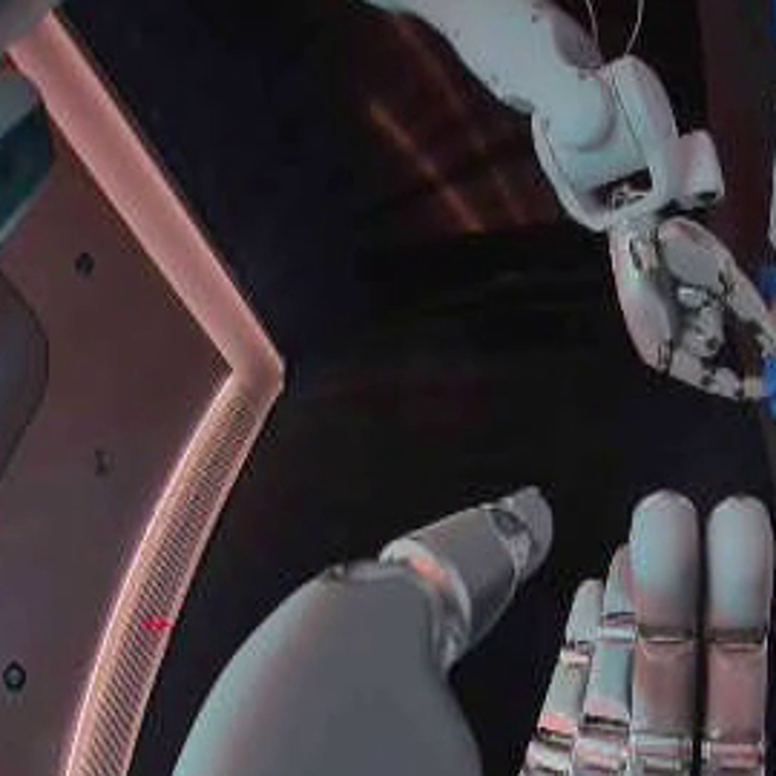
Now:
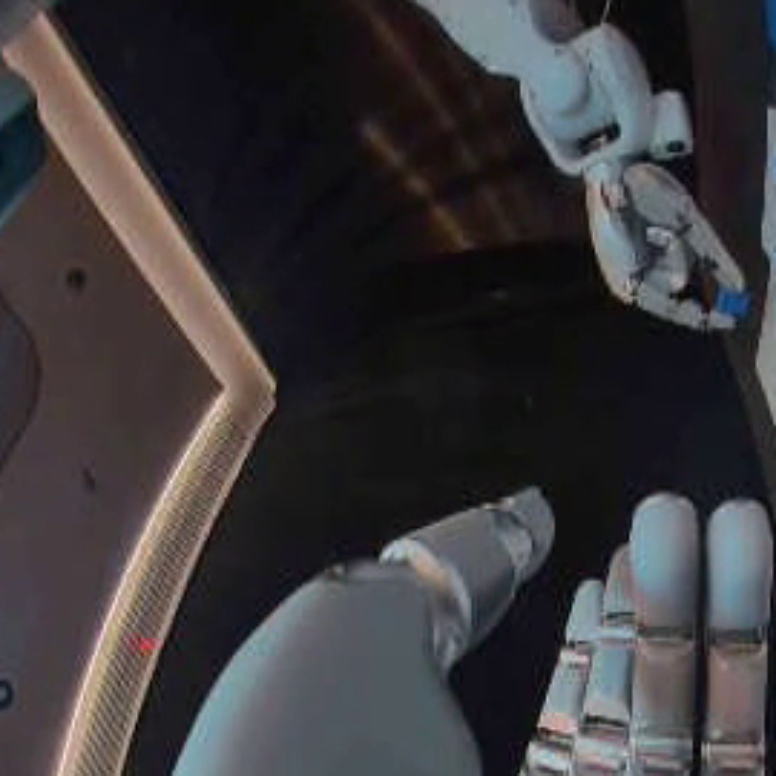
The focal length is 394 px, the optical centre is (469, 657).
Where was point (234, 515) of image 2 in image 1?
[244, 497]
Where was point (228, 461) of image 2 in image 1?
[237, 443]
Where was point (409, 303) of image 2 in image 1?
[418, 285]
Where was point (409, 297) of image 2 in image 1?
[418, 279]
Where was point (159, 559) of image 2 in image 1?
[169, 540]
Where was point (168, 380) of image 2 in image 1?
[177, 362]
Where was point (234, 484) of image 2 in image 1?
[243, 465]
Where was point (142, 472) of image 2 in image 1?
[151, 455]
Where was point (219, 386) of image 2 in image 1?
[228, 368]
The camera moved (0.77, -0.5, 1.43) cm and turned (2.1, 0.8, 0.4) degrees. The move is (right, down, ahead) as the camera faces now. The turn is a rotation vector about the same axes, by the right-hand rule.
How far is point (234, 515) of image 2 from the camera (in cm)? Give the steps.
In image 1: (244, 497)
Lens distortion: too large to triangulate
Depth ≈ 115.2 cm
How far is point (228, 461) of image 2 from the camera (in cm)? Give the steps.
In image 1: (237, 443)
Lens distortion: too large to triangulate
Depth ≈ 128.6 cm
